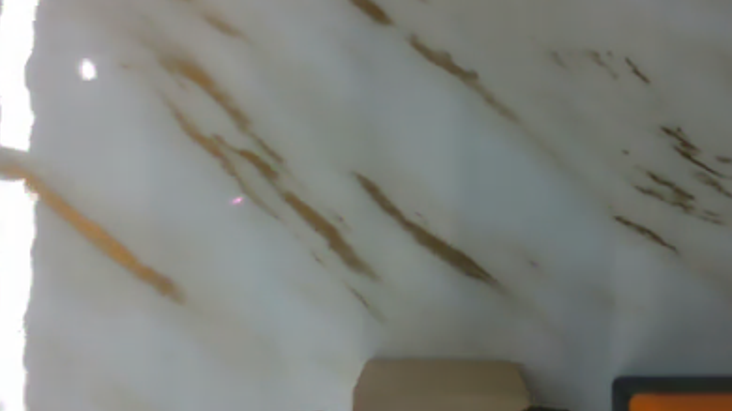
[request] Range to the point at [267, 383]?
[1] 675 mm
[2] 2686 mm
[3] 1346 mm
[4] 338 mm
[reply] [4]
[request] Looking at this photo, what's the depth of the point at [655, 94]?
[1] 147 mm
[2] 1531 mm
[3] 321 mm
[4] 701 mm
[reply] [3]
[request] Need the farther of the point at [650, 241] and the point at [380, 402] from the camera.
[1] the point at [380, 402]
[2] the point at [650, 241]
[reply] [2]
[request] What's the z-distance of the point at [295, 387] from the camera?
[1] 590 mm
[2] 337 mm
[reply] [2]
